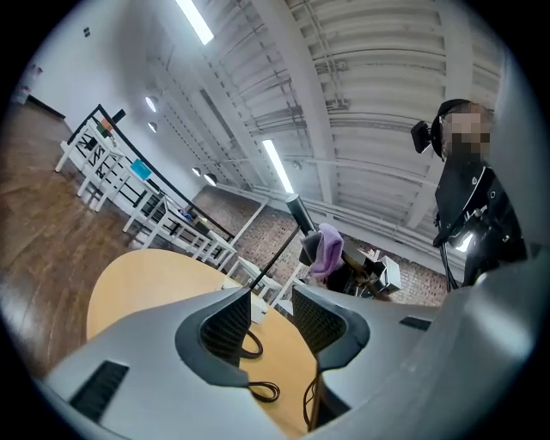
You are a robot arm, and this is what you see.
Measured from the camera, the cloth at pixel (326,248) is 23 centimetres away.
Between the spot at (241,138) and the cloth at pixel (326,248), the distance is 311 centimetres.
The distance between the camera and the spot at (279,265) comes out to 273 centimetres.
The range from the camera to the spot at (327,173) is 194 centimetres.
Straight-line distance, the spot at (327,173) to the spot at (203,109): 306 centimetres.
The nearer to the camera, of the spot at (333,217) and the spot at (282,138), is the spot at (282,138).
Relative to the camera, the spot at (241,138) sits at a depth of 259 centimetres.
